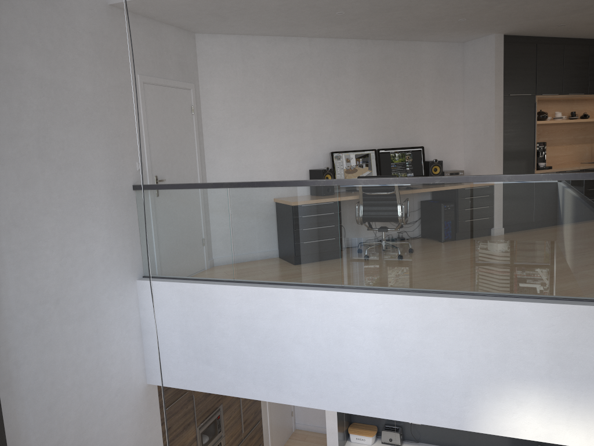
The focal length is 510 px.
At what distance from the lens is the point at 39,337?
3.88 metres

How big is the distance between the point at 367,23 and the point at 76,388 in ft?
15.5

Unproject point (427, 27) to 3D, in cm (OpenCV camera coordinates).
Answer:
(156, -234, 618)

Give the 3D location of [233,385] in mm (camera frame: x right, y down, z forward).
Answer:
(-579, 1482, 4686)

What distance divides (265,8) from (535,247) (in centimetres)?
325

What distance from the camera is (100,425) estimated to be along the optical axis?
4.47 meters

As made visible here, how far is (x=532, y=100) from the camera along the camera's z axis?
7.16m

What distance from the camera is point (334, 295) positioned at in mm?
4181

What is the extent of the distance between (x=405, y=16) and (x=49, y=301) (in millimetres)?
4490

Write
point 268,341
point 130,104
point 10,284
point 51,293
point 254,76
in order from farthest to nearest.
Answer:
1. point 254,76
2. point 130,104
3. point 268,341
4. point 51,293
5. point 10,284

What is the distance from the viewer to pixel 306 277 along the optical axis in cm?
436

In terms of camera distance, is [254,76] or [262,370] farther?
[254,76]

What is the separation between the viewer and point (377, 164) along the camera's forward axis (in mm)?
6831

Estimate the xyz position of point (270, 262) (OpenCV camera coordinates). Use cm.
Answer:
(-23, 34, 447)

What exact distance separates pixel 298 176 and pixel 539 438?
3.93 metres

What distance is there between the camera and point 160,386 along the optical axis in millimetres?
5258

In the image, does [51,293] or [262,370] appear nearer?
[51,293]

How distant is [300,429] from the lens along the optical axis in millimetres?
8687

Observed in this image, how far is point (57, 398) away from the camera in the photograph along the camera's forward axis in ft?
13.2

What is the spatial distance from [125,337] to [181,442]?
1.61 meters

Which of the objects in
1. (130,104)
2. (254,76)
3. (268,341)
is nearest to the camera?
(268,341)

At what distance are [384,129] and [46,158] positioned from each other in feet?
14.4

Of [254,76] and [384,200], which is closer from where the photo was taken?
[384,200]
